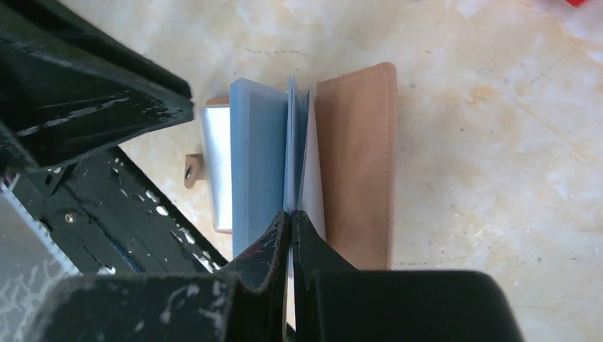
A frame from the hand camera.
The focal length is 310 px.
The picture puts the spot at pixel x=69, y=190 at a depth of 11.3 inches.
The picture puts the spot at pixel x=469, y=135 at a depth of 7.4 inches.
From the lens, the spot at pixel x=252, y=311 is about 1.8 inches away.
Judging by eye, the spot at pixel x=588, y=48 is 6.6 inches from the camera.
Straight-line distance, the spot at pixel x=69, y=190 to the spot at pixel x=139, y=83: 8.0 inches.
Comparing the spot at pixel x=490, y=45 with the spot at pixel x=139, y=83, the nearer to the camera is the spot at pixel x=139, y=83.
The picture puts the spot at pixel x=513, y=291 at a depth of 7.4 inches.
